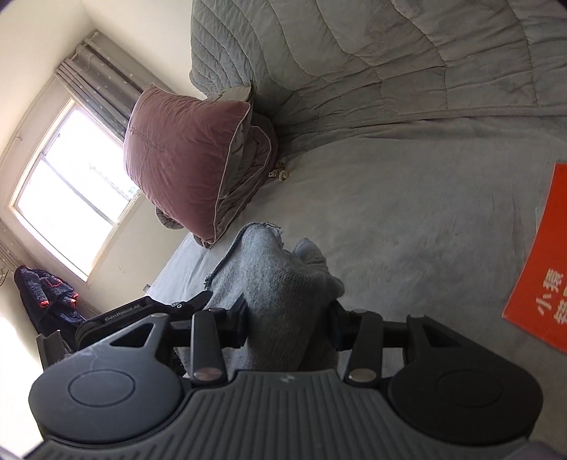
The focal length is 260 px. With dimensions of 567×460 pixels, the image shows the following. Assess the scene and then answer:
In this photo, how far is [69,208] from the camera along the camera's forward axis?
2026 millimetres

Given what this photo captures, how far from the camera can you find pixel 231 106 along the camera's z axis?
59.0 cm

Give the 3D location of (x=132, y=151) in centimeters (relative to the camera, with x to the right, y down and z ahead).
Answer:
(-53.5, -29.3, 77.6)

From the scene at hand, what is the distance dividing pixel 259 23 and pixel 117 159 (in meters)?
2.316

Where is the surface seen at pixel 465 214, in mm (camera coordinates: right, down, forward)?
(178, -21, 218)

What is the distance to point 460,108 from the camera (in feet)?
0.875

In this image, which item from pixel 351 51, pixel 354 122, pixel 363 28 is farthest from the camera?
pixel 354 122

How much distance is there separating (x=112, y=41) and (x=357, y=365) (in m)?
3.035

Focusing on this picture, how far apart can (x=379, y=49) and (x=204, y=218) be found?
609 millimetres

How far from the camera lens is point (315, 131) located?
0.672m

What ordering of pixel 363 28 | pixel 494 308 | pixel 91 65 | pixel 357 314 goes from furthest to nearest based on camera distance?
pixel 91 65 → pixel 363 28 → pixel 494 308 → pixel 357 314

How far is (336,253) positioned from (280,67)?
0.473m

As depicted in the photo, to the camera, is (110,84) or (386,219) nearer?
(386,219)

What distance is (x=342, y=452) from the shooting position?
0.034 meters

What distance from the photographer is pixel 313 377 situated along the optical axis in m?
0.056

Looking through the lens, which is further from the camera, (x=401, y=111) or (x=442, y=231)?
(x=401, y=111)

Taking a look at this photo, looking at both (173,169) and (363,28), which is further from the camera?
(173,169)

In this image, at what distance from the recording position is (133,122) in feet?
2.633

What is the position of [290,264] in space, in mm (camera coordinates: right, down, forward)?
(2, 12, 112)

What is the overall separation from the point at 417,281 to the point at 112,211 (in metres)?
2.750

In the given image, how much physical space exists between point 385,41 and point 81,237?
2925 mm

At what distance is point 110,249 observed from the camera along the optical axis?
219.0cm

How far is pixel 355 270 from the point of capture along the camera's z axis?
307mm
